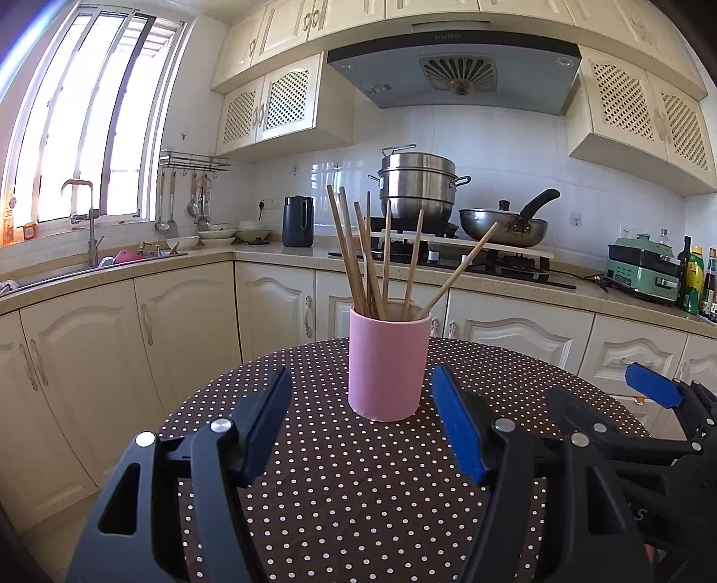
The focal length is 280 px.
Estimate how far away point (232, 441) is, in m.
0.068
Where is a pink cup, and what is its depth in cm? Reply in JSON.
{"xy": [386, 364], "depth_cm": 24.6}
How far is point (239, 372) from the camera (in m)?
0.329
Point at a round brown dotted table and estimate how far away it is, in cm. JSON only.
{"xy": [358, 484], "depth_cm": 18.6}
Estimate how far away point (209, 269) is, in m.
0.903
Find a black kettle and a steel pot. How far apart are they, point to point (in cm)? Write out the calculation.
Black kettle: pixel (297, 221), depth ≈ 113.6 cm
Steel pot: pixel (416, 189), depth ≈ 81.7 cm
Difference across the image ≈ 44.8 cm
Depth difference = 113.6 − 81.7 = 31.9 cm
Distance = √(difference across the image² + depth difference²) = √(44.8² + 31.9²) = 55.0 cm
